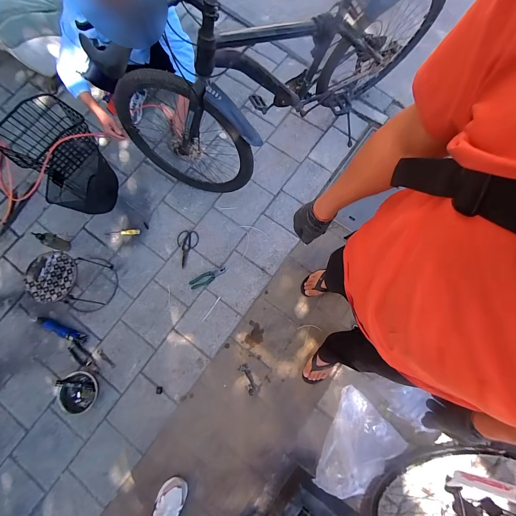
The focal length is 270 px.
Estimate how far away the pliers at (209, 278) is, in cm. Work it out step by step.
Edge pixels: (190, 286), (226, 268)
Actual size across the view ≈ 21.1 cm
Size in pixels = √((226 − 190)² + (286 − 268)²) = 40 px
Distance = focal length × actual size ÷ size in pixels = 270 × 21.1 ÷ 40 = 142.4 cm
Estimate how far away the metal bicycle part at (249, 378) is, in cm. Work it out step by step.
Edge pixels: (242, 364), (254, 394)
Actual size across the view ≈ 15.1 cm
Size in pixels = √((254 − 242)² + (394 − 364)²) = 32 px
Distance = focal length × actual size ÷ size in pixels = 270 × 15.1 ÷ 32 = 127.4 cm
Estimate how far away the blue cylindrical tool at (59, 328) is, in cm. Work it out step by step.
Edge pixels: (37, 318), (86, 341)
Actual size across the view ≈ 26.7 cm
Size in pixels = √((86 − 37)² + (341 − 318)²) = 54 px
Distance = focal length × actual size ÷ size in pixels = 270 × 26.7 ÷ 54 = 133.5 cm
